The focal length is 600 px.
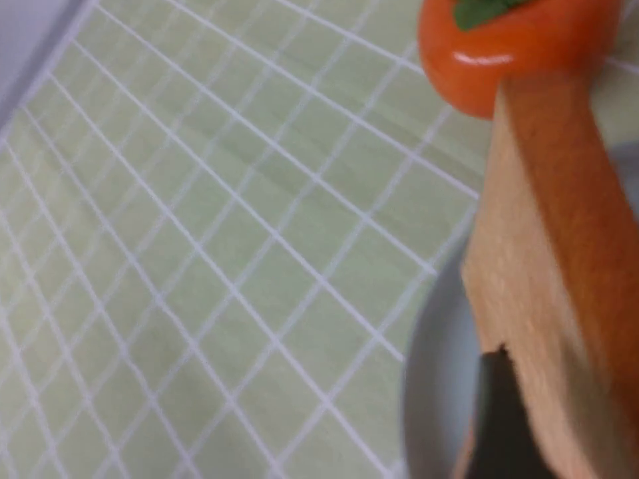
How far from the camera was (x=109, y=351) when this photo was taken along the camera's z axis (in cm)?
46.4

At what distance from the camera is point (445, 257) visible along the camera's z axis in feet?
0.97

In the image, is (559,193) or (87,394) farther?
(87,394)

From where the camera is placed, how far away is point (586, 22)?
235 millimetres

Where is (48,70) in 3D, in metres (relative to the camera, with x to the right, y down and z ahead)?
(-0.320, -0.200, 0.753)

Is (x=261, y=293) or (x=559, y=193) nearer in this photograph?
(x=559, y=193)

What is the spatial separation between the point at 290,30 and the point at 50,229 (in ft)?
1.03

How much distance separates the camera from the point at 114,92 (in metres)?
0.61

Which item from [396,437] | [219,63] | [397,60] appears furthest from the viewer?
[219,63]

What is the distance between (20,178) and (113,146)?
183mm

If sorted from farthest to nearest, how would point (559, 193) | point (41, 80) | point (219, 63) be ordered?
point (41, 80) → point (219, 63) → point (559, 193)

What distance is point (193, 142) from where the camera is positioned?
489 millimetres

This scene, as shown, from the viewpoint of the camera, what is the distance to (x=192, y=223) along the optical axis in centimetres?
45.2

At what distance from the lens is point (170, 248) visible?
46.0 centimetres

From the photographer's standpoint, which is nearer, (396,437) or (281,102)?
(396,437)

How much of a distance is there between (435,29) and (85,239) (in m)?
0.39

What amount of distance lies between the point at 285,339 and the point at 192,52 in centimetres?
30.3

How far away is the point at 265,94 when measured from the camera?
1.464 feet

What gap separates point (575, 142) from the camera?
0.12m

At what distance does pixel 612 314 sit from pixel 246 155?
14.27 inches

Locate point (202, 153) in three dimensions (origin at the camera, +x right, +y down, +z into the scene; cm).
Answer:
(-9.0, -6.6, 47.6)

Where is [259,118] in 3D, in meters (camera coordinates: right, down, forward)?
(-0.042, -0.087, 0.442)

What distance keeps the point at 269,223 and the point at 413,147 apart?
11.2 centimetres
